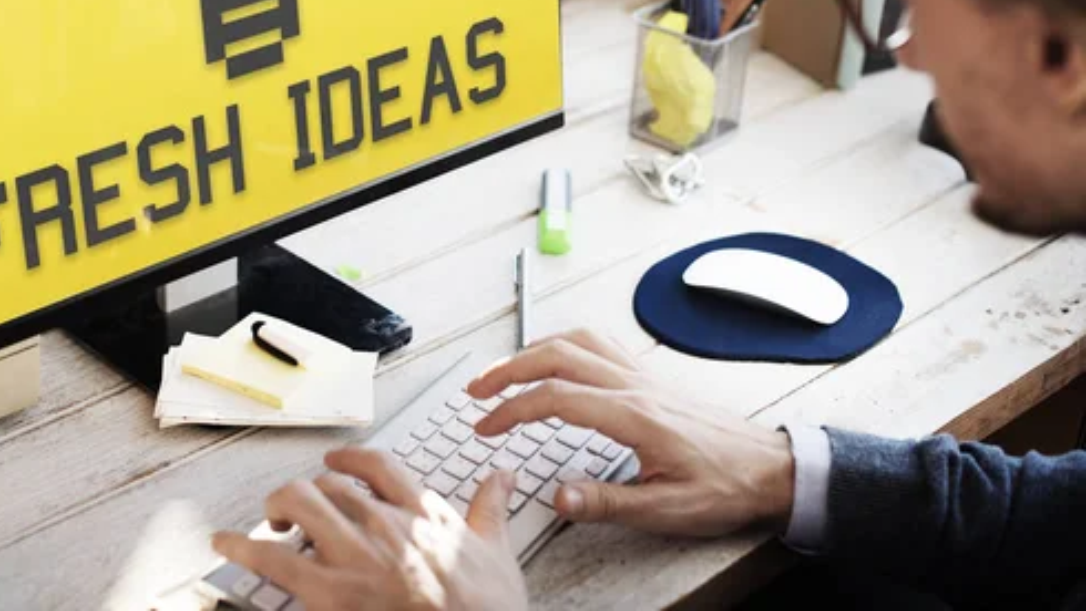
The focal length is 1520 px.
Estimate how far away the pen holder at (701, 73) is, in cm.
147.4
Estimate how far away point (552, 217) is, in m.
1.338
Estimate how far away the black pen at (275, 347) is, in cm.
113.6
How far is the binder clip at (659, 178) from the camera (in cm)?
141.7
